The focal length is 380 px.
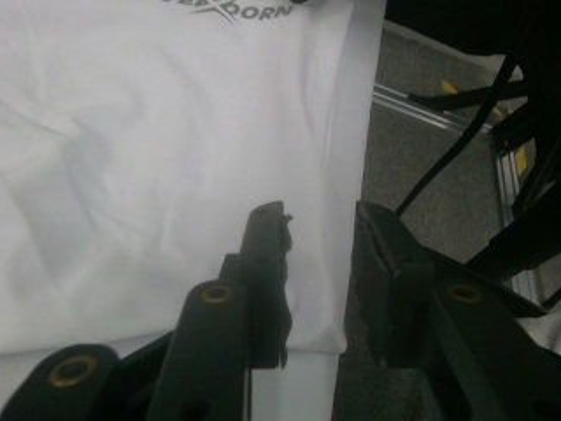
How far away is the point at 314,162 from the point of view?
173mm

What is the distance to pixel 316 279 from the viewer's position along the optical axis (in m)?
0.15

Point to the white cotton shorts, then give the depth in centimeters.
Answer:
(104, 167), 14.1 centimeters

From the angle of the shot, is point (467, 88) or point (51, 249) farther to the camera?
point (467, 88)

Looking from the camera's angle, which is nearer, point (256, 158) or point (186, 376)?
point (186, 376)

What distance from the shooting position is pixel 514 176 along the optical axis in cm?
121.4

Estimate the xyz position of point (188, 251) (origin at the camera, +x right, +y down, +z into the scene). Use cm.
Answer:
(-3.3, 1.5, 13.7)

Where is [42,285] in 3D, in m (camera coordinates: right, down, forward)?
(-0.073, 0.023, 0.116)

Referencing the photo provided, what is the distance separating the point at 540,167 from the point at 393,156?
1.525ft

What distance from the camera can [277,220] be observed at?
0.320ft

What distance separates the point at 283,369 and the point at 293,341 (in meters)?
0.01

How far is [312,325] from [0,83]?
15.2cm

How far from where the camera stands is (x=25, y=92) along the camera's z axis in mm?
149

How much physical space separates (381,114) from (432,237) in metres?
0.39

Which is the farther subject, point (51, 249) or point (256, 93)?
point (256, 93)

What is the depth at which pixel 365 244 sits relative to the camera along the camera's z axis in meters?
0.09

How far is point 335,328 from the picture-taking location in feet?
0.46

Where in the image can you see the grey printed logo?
(230, 9)

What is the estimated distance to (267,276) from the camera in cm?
7.5
